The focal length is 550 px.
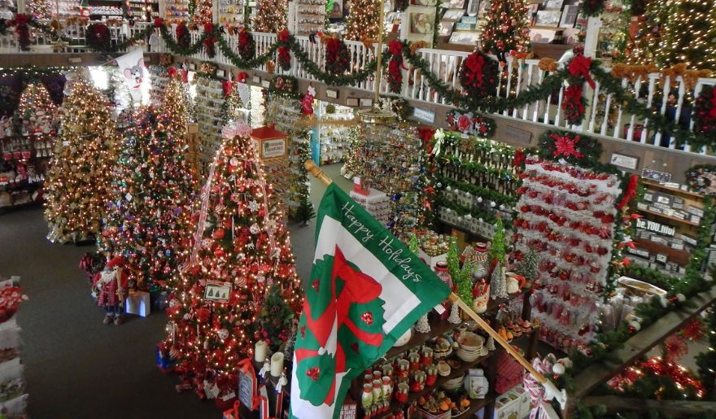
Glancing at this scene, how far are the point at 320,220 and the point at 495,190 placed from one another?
665 centimetres

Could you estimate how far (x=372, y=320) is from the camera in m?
2.69

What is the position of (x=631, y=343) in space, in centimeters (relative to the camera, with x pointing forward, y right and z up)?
(204, 102, -50)

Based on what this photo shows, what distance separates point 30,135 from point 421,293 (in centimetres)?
1089

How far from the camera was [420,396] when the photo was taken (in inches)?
170

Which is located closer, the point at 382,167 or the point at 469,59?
the point at 469,59

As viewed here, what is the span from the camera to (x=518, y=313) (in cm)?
592

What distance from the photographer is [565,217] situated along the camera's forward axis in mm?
6523

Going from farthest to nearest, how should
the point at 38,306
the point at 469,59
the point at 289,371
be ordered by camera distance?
the point at 38,306, the point at 469,59, the point at 289,371

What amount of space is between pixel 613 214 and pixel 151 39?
1049cm

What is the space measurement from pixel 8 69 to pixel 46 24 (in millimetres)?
1943

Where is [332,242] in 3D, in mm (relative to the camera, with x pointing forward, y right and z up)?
(2705, -126, -164)

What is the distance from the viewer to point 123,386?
19.0 ft

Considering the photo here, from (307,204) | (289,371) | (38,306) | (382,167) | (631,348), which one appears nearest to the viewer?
(631,348)

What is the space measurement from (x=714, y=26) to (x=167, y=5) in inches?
533

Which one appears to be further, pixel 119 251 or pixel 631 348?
pixel 119 251

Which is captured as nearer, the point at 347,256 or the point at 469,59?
the point at 347,256

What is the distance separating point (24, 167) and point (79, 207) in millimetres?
2828

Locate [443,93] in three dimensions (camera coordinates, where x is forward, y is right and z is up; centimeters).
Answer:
(673, 105, 143)

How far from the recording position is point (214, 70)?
36.5 feet

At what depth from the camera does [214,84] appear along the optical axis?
11609mm

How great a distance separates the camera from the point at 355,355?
2771 millimetres

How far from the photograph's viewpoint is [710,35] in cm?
649
